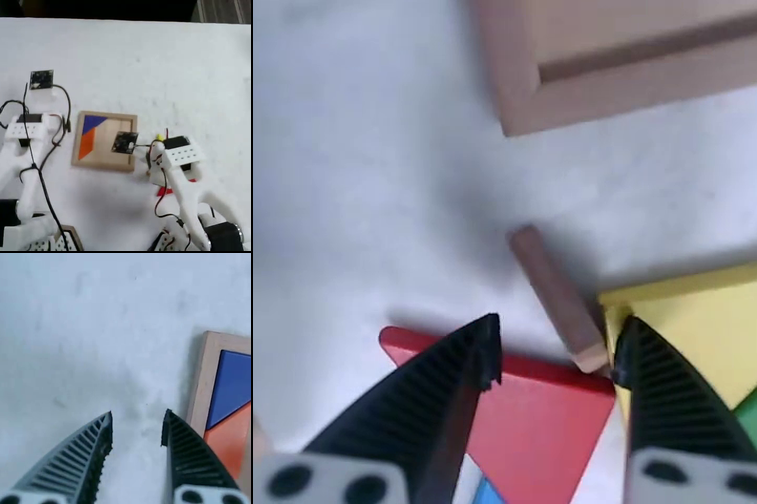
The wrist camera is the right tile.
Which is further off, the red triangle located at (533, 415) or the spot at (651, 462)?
The red triangle located at (533, 415).

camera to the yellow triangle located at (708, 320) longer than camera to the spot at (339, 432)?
Yes.

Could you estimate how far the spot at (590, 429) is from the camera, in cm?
14 cm.

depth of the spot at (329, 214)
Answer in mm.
125 mm.

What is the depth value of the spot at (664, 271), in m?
0.12 m.

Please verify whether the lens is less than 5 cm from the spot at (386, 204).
No.

